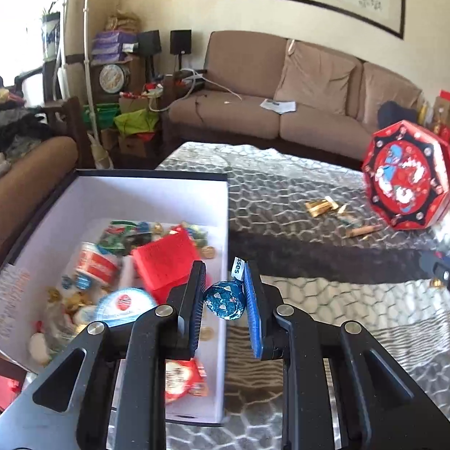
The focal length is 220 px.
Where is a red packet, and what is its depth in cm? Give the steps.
Pixel: (166, 265)
Opposite edges: (141, 280), (198, 251)
Size in pixels = √((198 - 141)² + (280 - 251)²) = 64 px
Real size ≈ 8.2 cm
Depth = focal length × real size / size in pixels = 220 × 8.2 / 64 = 28.2 cm
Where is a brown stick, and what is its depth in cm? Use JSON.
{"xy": [364, 229], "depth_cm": 43.5}
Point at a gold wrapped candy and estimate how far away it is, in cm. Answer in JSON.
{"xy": [321, 207], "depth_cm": 47.9}
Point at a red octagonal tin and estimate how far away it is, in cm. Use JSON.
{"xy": [409, 176], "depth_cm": 38.4}
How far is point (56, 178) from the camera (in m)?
0.671
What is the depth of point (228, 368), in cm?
23.3
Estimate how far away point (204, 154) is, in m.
0.658
